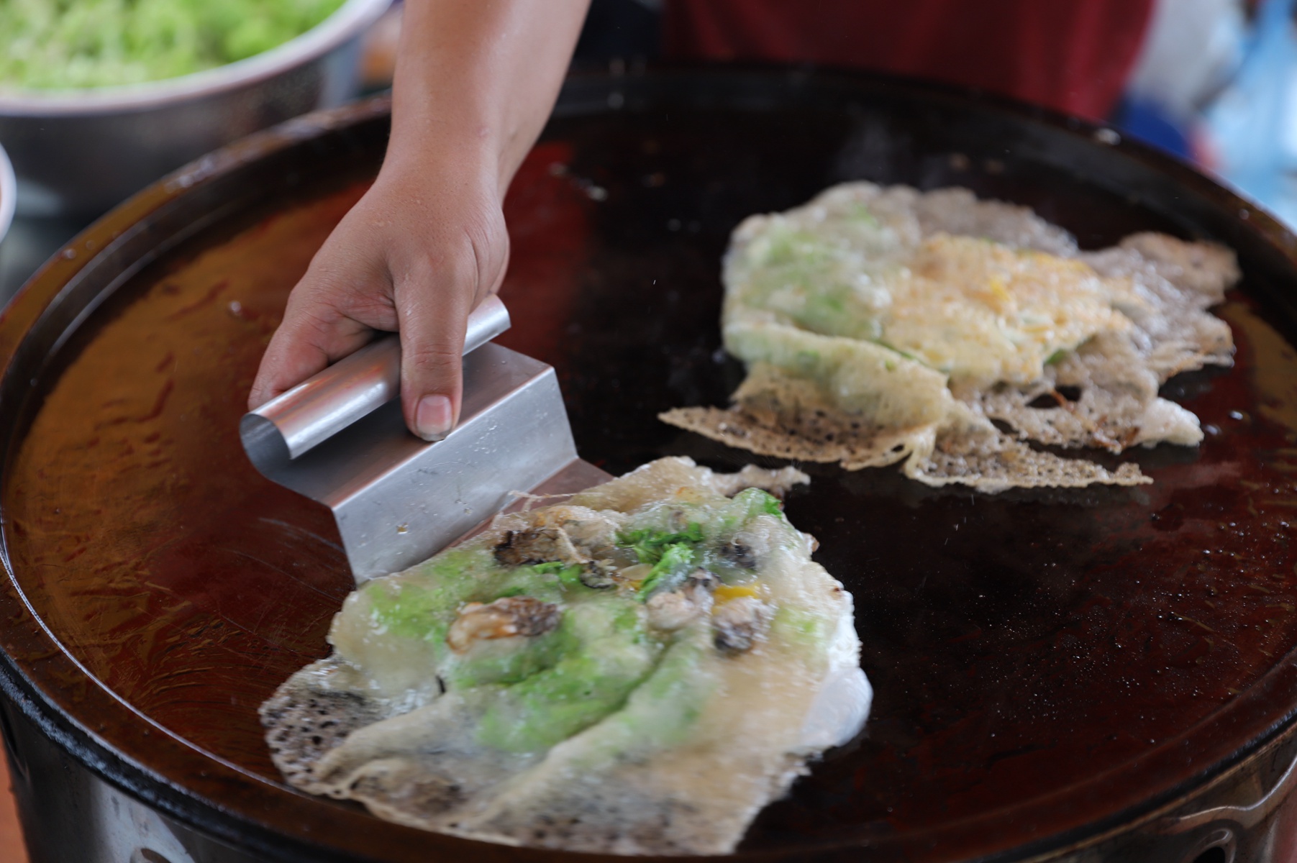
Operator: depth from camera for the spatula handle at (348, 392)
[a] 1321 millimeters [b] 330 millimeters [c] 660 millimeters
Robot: c
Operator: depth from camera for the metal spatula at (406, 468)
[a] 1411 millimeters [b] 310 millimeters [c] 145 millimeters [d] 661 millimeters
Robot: d
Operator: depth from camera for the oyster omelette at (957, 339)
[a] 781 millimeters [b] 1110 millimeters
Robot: a
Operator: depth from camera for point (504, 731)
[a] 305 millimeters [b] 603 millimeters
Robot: b
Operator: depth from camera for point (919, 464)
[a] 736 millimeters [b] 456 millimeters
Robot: a
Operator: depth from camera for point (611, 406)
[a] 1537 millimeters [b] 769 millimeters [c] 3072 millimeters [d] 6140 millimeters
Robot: b
